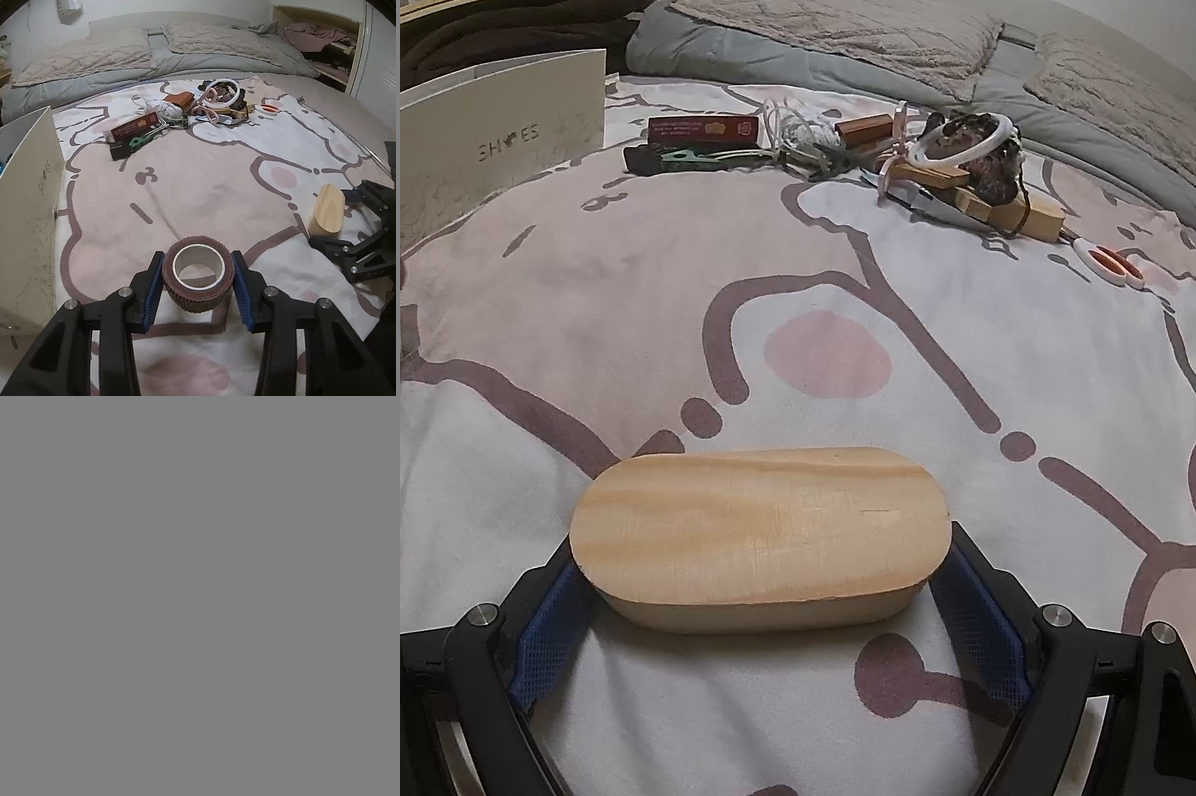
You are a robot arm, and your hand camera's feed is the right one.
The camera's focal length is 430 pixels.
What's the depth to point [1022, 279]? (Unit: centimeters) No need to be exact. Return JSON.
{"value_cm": 22}
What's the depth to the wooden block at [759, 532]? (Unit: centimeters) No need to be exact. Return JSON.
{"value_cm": 8}
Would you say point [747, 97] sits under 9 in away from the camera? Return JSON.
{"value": false}
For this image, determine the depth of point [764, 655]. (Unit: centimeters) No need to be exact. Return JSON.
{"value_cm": 8}
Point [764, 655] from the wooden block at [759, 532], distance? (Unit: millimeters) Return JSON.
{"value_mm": 28}
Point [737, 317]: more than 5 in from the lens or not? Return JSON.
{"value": true}
